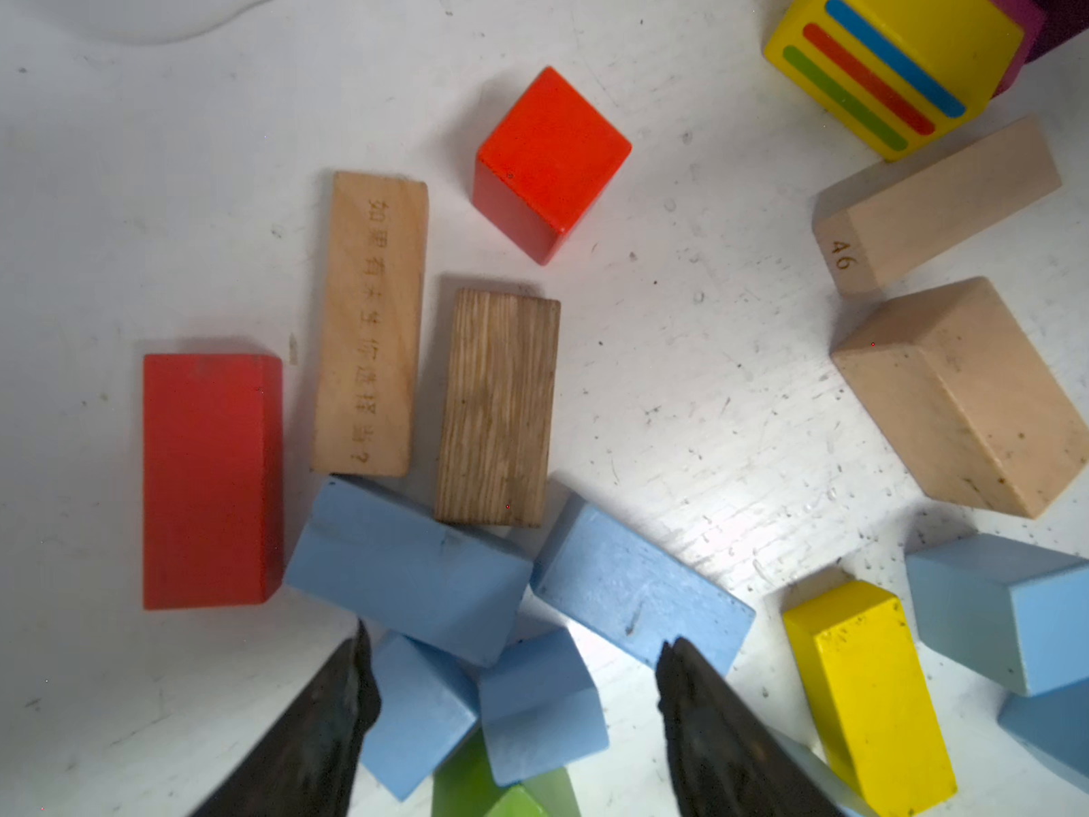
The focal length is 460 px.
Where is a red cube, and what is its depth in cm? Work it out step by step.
Location: (548, 160)
Edge pixels: (497, 126), (592, 203)
Span in pixels = √((592 - 497)² + (203 - 126)²) = 122 px
Real span ≈ 2.9 cm
Depth = focal length × real span / span in pixels = 460 × 2.9 / 122 = 10.9 cm
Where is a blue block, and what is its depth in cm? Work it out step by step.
Location: (435, 580)
Edge pixels: (307, 524), (515, 614)
Span in pixels = √((515 - 307)² + (614 - 524)²) = 227 px
Real span ≈ 6.0 cm
Depth = focal length × real span / span in pixels = 460 × 6.0 / 227 = 12.2 cm
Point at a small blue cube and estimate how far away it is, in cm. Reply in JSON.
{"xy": [1012, 611], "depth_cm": 12.6}
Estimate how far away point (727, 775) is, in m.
0.07
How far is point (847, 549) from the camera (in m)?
0.15
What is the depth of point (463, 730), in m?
0.12
